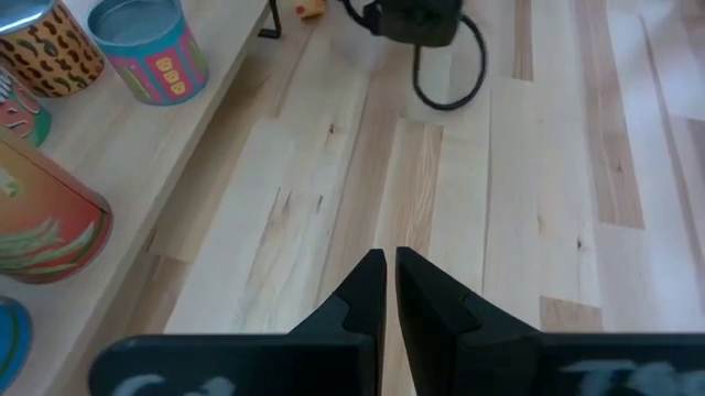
From the camera's point of view, is the point at x=487, y=54 or the point at x=182, y=145 farther away?
Answer:
point at x=487, y=54
the point at x=78, y=329 vs the point at x=519, y=152, which is further away
Answer:
point at x=519, y=152
So how far is the point at x=182, y=145 from the point at x=513, y=32? Measure in cm.
Answer:
37.4
Less than 30 cm from the camera: is that where the point at x=513, y=32 is? Reply YES or NO.
Answer:
NO
camera-to-point at x=578, y=297 minus camera-to-point at x=217, y=367? Measure in cm.
Answer:
23.4
